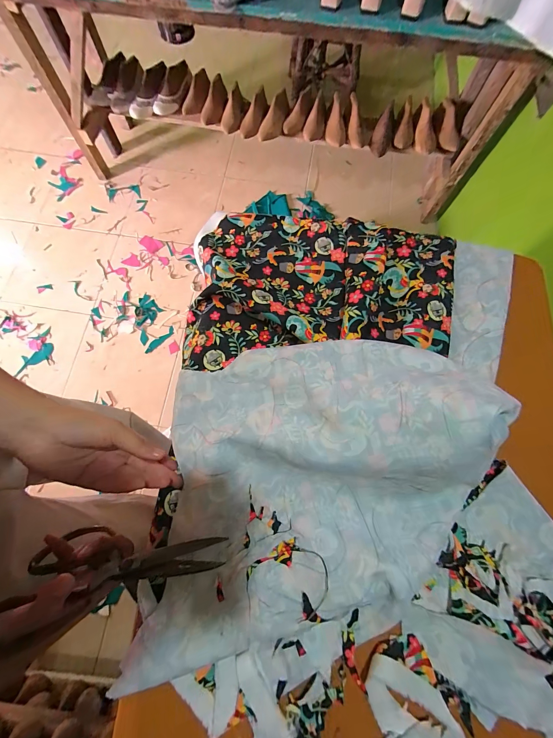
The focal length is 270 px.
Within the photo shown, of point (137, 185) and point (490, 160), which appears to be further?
point (137, 185)

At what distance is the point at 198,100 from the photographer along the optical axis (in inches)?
42.00

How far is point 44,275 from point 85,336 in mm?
361

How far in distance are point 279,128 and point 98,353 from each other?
3.608 feet

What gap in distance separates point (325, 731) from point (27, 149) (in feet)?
7.060

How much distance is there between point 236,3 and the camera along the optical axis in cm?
68.5

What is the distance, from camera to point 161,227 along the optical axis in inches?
48.58

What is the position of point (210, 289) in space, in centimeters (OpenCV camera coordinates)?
(-8.5, -10.2, 35.4)

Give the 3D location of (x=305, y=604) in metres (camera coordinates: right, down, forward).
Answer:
(0.029, 0.236, 0.275)

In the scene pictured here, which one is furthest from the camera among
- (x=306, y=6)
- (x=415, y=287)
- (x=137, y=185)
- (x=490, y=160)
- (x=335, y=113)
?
(x=137, y=185)

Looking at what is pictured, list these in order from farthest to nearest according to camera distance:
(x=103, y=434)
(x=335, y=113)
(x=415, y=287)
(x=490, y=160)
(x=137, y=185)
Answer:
(x=137, y=185) → (x=335, y=113) → (x=490, y=160) → (x=415, y=287) → (x=103, y=434)

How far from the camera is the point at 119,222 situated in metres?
1.240

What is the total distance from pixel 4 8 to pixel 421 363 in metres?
1.465

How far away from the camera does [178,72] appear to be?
1.039 m

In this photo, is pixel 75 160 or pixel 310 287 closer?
pixel 310 287

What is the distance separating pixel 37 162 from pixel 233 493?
1865 millimetres

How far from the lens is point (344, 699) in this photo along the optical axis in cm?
27.6

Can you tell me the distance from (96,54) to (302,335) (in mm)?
1582

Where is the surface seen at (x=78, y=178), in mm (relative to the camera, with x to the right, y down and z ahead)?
(-931, -897, 1292)

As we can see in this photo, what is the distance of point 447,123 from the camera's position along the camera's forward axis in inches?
40.90

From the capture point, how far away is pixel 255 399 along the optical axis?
0.327 m

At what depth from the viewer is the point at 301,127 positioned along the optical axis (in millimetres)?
1090
